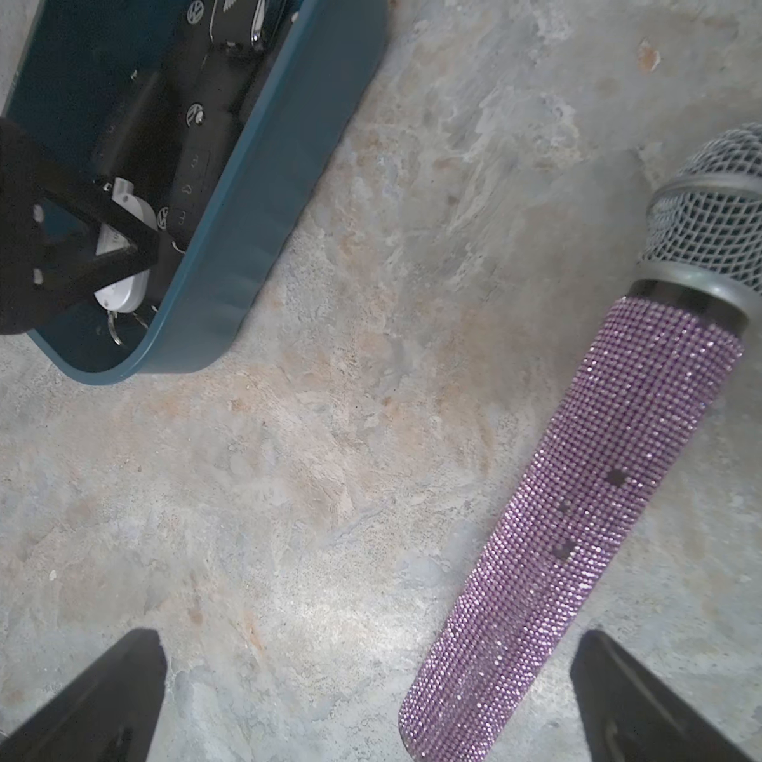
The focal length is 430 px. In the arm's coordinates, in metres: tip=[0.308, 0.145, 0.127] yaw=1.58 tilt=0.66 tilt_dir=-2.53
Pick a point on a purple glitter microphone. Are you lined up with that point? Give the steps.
Purple glitter microphone: at (596, 463)
Where the gripper would land if lowered straight down: (466, 531)
Gap right in the image ≈ 0.051 m
Gap up in the image ≈ 0.034 m
Image right, in the arm's axes = (cos(yaw), sin(yaw)) = (cos(1.58), sin(1.58)) = (-0.009, 1.000)
Image up, in the arm's axes = (-sin(yaw), cos(yaw)) = (-1.000, -0.009)
Move = gap right × image right + gap up × image up = 0.051 × (-0.009, 1.000) + 0.034 × (-1.000, -0.009) = (-0.034, 0.051) m
Target = tip + move = (0.308, 0.145) + (-0.034, 0.051) = (0.274, 0.196) m
Length of the move = √((-0.034)² + 0.051²) = 0.061 m
Lined up (within 0.02 m)? 0.061 ≥ 0.02, so no
